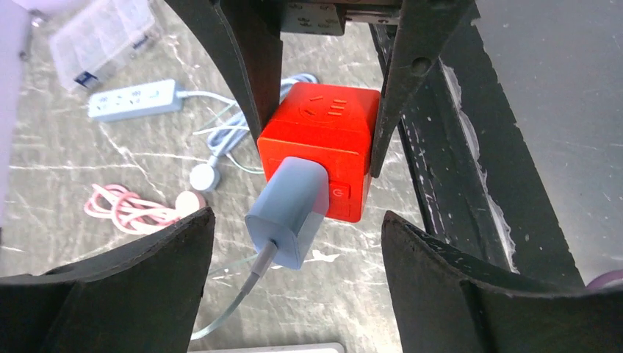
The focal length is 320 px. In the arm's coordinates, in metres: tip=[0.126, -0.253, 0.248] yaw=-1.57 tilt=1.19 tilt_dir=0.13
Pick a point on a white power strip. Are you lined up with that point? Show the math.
White power strip: at (150, 98)
Spot straight below the gripper: (297, 215)
Gap right in the image ≈ -0.326 m
Gap up in the image ≈ 0.231 m
Image right, in the arm's axes = (cos(yaw), sin(yaw)) = (cos(-1.57), sin(-1.57)) = (0.001, -1.000)
Image up, in the arm's axes = (-sin(yaw), cos(yaw)) = (1.000, 0.001)
Move = gap right × image right + gap up × image up = -0.326 × (0.001, -1.000) + 0.231 × (1.000, 0.001) = (0.231, 0.326) m
New position = tip + move = (0.126, -0.253) + (0.231, 0.326) = (0.357, 0.073) m
Length of the move = √(0.231² + 0.326²) = 0.400 m
Lined up (within 0.02 m)? 0.400 ≥ 0.02, so no
